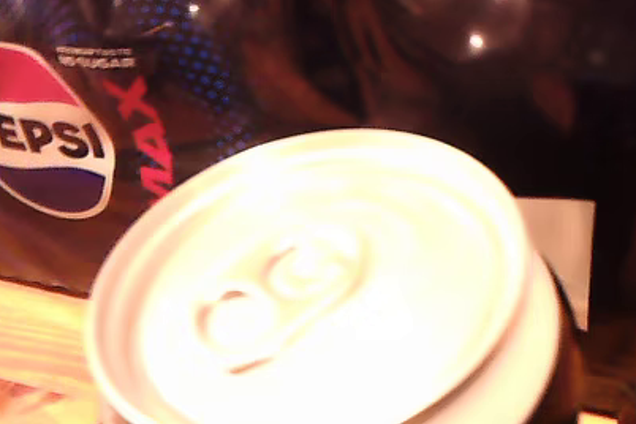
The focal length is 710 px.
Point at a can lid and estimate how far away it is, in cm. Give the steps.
Pixel: (309, 293)
Opposite edges: (90, 355), (524, 231)
Size in the image = √((524 - 90)² + (355 - 231)²) = 451 px
Real size ≈ 5.2 cm
Distance = focal length × real size / size in the image = 710 × 5.2 / 451 = 8.2 cm
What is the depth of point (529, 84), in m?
0.137
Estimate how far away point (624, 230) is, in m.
0.150
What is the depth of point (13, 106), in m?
0.204
